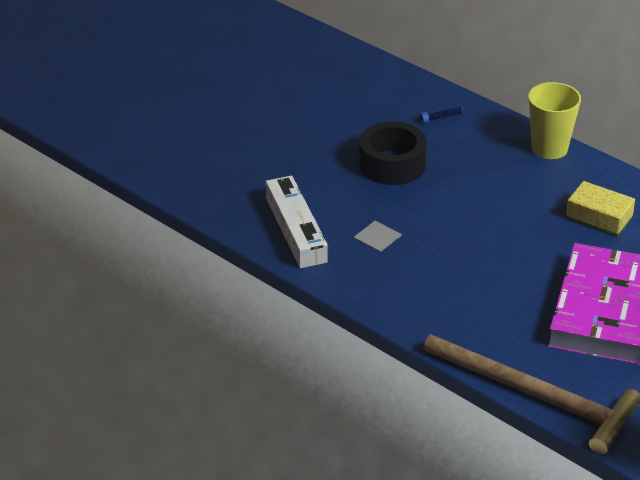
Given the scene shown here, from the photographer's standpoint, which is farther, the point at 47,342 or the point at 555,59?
the point at 47,342

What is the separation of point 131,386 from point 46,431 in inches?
8.38

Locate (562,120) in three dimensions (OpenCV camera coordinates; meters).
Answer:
(0.385, -0.190, 2.676)

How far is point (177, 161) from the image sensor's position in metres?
2.738

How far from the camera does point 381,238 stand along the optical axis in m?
2.578

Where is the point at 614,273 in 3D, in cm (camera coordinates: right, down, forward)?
(43.1, 4.9, 246.2)

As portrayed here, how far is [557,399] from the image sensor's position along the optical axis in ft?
7.493

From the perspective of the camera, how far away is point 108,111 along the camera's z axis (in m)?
2.848

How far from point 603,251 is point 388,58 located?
2.130 feet

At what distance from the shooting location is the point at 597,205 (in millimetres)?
2578

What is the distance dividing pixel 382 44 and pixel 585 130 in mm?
498

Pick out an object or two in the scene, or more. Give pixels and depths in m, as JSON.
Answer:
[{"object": "box", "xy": [296, 222], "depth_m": 2.555}, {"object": "hammer", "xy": [545, 391], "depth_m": 2.292}]

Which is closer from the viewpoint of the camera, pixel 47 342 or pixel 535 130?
pixel 535 130

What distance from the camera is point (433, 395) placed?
3.598m

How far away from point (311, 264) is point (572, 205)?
0.416 meters

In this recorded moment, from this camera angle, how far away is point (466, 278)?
2.509 metres

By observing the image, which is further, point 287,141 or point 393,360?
point 393,360

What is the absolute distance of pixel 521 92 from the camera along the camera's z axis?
325.2 cm
